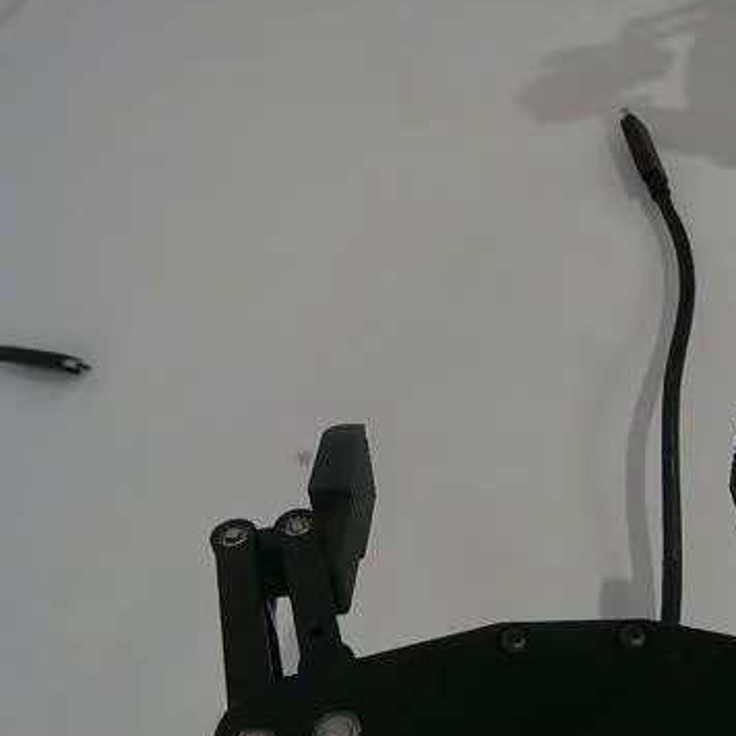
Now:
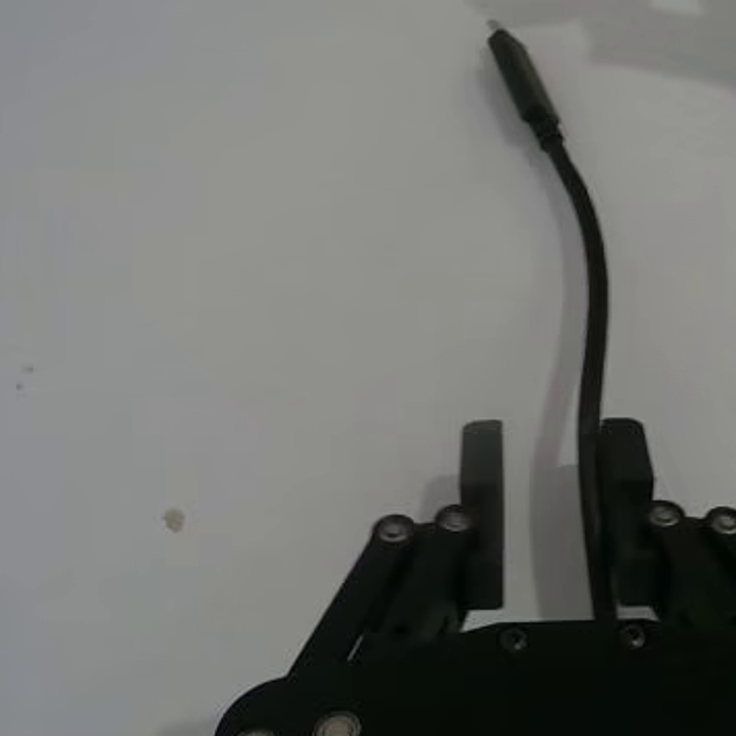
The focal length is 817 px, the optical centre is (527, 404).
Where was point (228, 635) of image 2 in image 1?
hidden
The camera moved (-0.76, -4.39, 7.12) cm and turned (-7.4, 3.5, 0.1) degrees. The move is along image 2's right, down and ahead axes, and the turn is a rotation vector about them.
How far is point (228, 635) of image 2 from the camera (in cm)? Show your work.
In image 1: hidden, so can't triangulate
Depth by eye: about 21.2 cm
